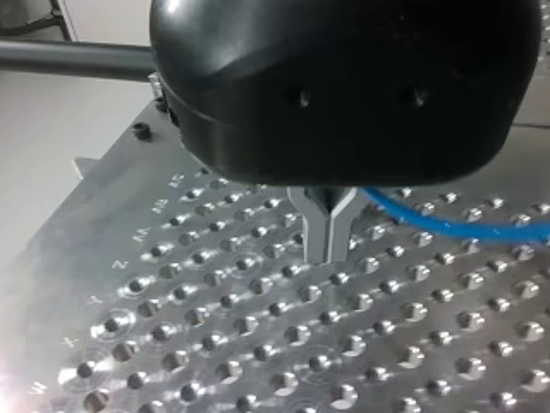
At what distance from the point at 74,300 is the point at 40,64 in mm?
335

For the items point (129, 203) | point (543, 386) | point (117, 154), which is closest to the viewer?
point (543, 386)

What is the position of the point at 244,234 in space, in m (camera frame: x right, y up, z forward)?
(-0.013, -0.013, 0.234)

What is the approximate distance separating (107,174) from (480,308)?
193mm

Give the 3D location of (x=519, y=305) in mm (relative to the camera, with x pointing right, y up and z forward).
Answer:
(92, -37, 194)

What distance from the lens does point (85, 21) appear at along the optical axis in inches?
68.18

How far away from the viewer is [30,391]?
18.1 cm

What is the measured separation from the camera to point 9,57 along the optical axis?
0.480m

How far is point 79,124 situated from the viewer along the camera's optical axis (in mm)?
1649

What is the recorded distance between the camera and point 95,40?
5.814 ft

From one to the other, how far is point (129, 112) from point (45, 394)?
159.2 cm

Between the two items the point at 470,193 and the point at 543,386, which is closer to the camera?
the point at 543,386

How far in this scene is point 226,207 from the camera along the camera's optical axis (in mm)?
250

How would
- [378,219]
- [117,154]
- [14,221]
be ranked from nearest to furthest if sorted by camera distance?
[378,219] → [117,154] → [14,221]

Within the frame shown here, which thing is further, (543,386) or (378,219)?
(378,219)

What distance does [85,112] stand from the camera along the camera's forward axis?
1.699 metres

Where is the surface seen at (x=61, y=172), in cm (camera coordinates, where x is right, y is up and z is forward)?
(-59.7, 9.3, 147.8)

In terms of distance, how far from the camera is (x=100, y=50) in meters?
0.459

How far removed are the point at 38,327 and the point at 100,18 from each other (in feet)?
5.600

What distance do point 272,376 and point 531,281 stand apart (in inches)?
4.25

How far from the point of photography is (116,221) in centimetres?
24.8

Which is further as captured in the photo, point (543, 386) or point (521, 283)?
point (521, 283)

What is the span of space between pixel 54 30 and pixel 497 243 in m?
2.160
